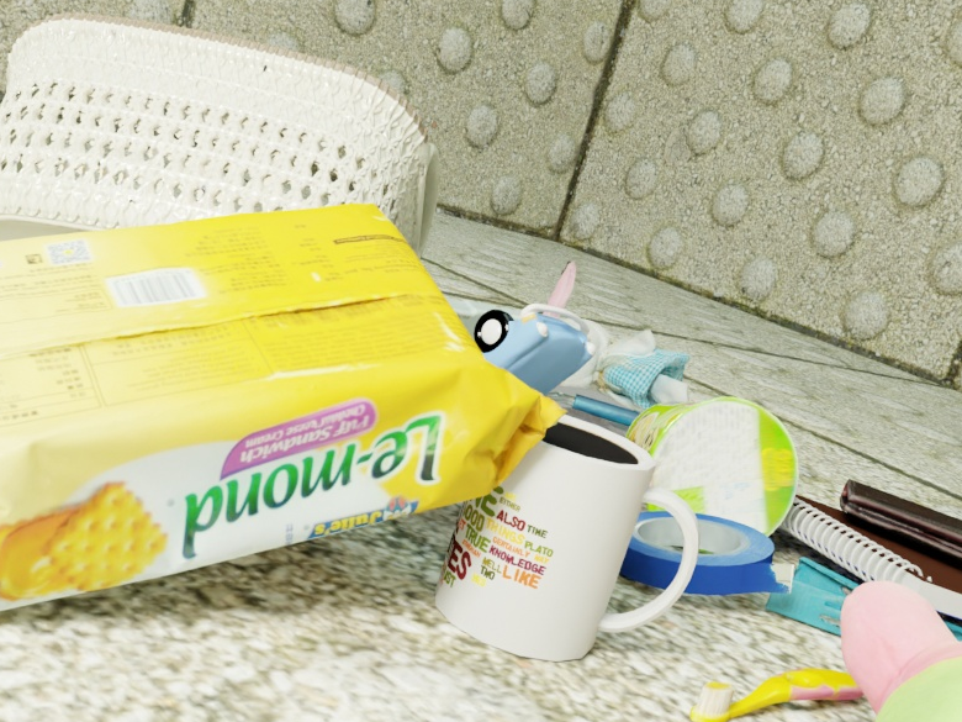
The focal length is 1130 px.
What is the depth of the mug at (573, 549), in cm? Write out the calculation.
Opposite edges: (460, 629), (650, 456)
Real span: about 11.4 cm
Span in pixels = sqrt((650 - 460)^2 + (629 - 456)^2) = 257 px
Depth = focal length * real span / span in pixels = 1130 * 11.4 / 257 = 50.1 cm
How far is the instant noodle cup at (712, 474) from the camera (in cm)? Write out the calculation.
Opposite edges: (626, 435), (790, 436)
Real span: about 10.8 cm
Span in pixels = sqrt((790 - 626)^2 + (436 - 435)^2) = 164 px
Depth = focal length * real span / span in pixels = 1130 * 10.8 / 164 = 74.4 cm
